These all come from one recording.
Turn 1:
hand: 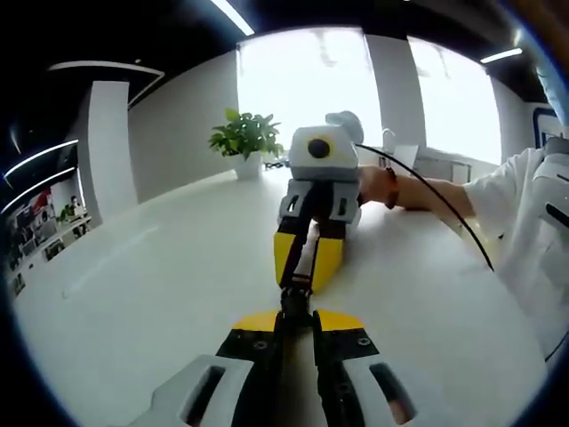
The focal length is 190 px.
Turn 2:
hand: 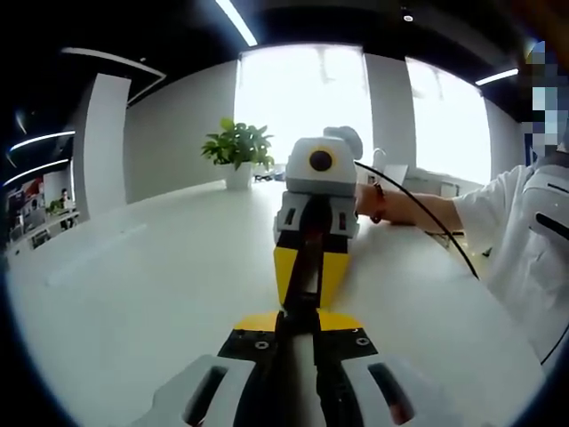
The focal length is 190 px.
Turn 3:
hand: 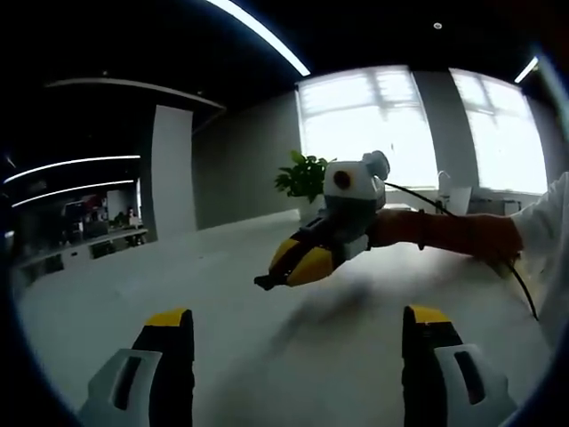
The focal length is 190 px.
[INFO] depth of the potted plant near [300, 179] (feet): 3
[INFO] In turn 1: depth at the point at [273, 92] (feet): 6
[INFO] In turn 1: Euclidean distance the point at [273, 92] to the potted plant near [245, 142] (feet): 6
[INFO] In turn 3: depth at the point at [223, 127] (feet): 10
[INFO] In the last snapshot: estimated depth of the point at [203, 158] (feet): 11
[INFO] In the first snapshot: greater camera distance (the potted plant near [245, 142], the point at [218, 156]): point at [218, 156]
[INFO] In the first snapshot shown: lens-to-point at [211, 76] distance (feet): 6
